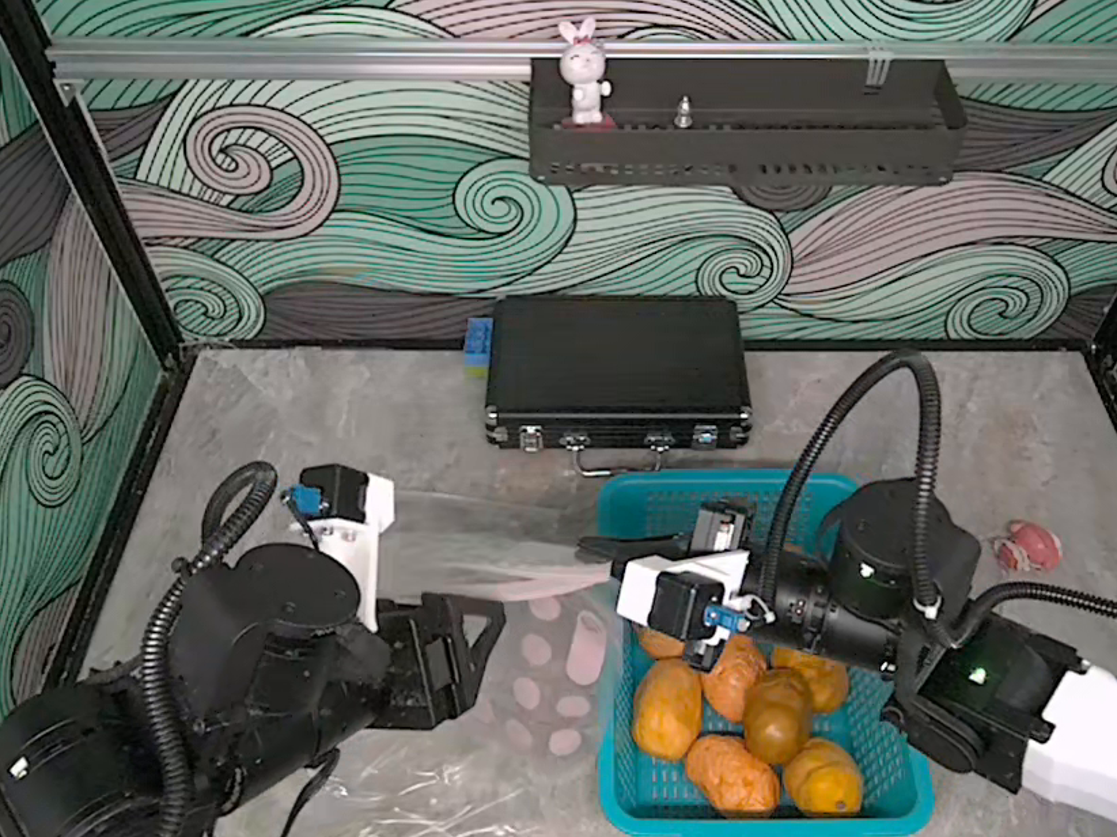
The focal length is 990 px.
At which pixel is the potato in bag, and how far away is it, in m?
(776, 718), 0.828 m
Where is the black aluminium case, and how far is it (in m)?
(546, 353), 1.166 m
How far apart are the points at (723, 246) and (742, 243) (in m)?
0.02
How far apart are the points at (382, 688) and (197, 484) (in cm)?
68.3
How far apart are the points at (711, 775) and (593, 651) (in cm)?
19.1
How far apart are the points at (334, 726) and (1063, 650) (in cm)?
38.6
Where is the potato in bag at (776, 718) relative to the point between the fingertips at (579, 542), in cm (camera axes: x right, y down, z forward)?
16.2, 17.0, 20.0
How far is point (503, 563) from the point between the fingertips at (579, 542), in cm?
5.0
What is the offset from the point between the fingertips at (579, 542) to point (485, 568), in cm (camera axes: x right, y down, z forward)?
-5.9, 1.6, -0.2
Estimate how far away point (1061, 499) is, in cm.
109.2
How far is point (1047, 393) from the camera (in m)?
1.20
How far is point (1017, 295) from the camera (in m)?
1.23
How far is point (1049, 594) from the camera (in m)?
0.57
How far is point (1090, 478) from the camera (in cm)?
111.6
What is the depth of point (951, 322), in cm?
126.1
